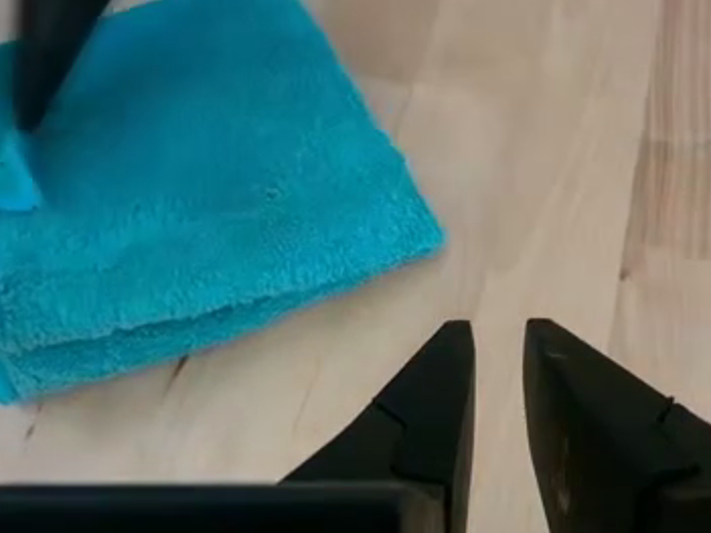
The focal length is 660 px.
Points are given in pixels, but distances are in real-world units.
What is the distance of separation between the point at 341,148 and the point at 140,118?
2.97 inches

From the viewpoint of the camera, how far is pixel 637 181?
9.66 inches

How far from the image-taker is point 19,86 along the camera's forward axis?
0.729ft

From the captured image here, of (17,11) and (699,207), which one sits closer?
(17,11)

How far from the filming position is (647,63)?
10.45 inches

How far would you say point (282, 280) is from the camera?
212 mm

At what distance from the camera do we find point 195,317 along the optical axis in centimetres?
21.5

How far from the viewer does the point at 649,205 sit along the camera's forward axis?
0.792 feet

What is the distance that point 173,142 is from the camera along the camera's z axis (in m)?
0.24

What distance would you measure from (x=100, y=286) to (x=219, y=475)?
0.07m

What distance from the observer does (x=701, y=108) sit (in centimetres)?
25.7

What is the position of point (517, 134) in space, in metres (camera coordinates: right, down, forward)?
(0.065, -0.053, 0.255)

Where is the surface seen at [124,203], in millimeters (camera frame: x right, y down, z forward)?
(-79, -22, 236)

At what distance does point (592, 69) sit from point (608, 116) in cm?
2.4

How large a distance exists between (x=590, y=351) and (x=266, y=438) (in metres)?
0.15

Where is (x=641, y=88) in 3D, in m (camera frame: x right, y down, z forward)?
(0.120, -0.075, 0.261)

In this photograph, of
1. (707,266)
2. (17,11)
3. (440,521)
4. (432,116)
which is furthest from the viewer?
(432,116)

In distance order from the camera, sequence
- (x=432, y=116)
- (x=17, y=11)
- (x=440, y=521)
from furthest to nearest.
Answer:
(x=432, y=116) > (x=17, y=11) > (x=440, y=521)

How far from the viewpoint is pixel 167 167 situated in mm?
240

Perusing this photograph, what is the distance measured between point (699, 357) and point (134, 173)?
210mm

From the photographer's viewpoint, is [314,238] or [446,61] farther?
[446,61]

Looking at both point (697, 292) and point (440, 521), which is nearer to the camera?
point (440, 521)

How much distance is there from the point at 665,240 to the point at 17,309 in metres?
0.22
